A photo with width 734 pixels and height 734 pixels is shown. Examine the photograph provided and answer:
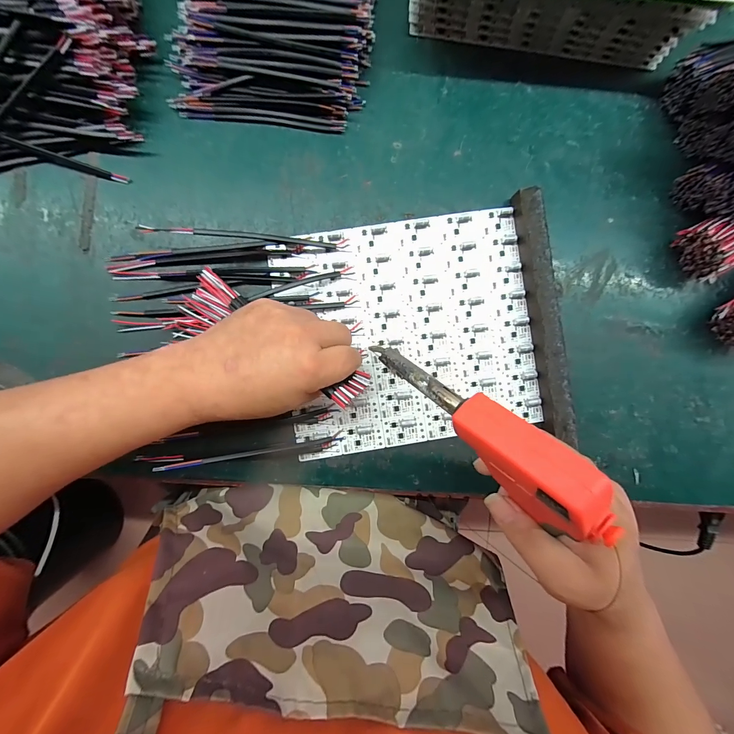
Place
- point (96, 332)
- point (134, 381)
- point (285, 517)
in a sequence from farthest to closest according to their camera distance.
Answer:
point (96, 332)
point (285, 517)
point (134, 381)

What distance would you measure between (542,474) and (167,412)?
0.217 metres

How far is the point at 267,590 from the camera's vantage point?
20.4 cm

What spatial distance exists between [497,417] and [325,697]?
167 mm

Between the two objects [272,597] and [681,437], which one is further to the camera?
[681,437]

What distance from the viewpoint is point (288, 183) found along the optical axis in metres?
0.297

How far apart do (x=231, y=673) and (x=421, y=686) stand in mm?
101

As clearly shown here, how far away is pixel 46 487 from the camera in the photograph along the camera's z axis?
0.196 meters

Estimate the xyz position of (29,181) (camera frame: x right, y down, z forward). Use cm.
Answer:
(-30.2, -16.6, 28.7)

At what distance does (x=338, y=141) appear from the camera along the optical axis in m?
0.298

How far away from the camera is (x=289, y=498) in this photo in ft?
0.877

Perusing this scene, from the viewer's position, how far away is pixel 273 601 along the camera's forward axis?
0.200 meters

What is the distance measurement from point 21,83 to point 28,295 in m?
0.166

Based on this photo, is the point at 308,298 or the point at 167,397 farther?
the point at 308,298

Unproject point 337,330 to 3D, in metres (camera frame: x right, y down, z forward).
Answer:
(-0.022, -0.028, 0.244)

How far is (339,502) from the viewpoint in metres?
0.272

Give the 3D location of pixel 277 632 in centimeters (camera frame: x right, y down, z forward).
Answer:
(-5.1, 15.2, 18.3)

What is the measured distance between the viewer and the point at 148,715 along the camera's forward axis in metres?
0.133

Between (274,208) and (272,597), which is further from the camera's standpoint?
(274,208)

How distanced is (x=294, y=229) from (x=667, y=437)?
0.407 metres

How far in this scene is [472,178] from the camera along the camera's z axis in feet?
0.995

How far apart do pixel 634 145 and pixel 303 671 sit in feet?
1.643

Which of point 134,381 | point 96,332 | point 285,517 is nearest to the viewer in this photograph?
point 134,381
